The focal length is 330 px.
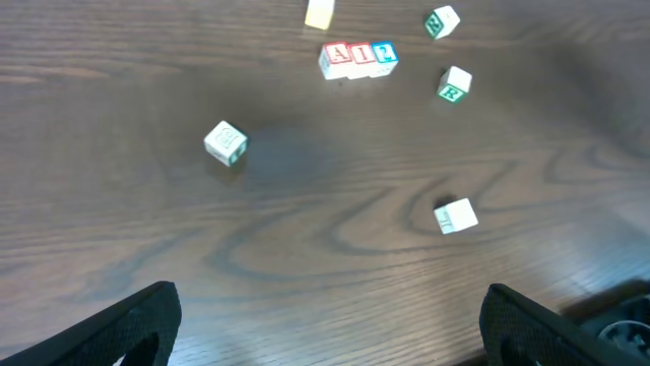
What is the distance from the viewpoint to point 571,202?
0.449m

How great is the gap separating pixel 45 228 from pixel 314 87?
30.7 centimetres

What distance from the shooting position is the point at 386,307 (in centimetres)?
34.8

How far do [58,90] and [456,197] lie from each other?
45.5 centimetres

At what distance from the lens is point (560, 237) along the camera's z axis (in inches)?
16.84

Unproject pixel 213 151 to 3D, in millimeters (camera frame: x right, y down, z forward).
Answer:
(-116, -32, 336)

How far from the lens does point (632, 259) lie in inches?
17.54

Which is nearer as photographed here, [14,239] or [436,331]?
[14,239]

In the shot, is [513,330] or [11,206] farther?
[11,206]

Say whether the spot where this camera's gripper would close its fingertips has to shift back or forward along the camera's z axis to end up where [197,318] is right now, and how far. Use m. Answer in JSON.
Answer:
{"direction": "forward", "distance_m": 0.208}

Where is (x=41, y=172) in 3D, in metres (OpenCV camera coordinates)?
(-0.271, -0.010, 0.308)

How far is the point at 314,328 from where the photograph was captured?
32.5cm

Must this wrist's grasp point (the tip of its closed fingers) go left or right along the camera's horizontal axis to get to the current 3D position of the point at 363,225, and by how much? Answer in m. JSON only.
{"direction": "right", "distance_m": 0.040}

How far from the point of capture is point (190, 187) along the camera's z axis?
336 mm

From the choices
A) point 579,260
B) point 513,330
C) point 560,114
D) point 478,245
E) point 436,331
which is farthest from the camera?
point 560,114

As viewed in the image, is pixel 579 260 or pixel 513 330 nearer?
pixel 513 330

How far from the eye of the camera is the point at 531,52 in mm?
520

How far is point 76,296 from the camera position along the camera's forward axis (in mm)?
287

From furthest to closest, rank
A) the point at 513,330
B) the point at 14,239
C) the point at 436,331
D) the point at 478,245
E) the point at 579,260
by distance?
1. the point at 579,260
2. the point at 478,245
3. the point at 436,331
4. the point at 14,239
5. the point at 513,330

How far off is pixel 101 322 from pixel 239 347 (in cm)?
27.0

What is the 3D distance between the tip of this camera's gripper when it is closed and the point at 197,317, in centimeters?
25.7

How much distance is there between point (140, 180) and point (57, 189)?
71mm

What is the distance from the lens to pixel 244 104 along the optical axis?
37.7cm

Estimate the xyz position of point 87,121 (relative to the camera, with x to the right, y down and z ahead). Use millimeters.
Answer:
(-243, -62, 331)

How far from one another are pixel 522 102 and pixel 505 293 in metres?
0.489

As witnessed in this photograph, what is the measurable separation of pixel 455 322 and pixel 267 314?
20.5 centimetres

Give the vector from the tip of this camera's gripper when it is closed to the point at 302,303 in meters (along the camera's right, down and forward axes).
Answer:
(-0.025, 0.086, 0.234)
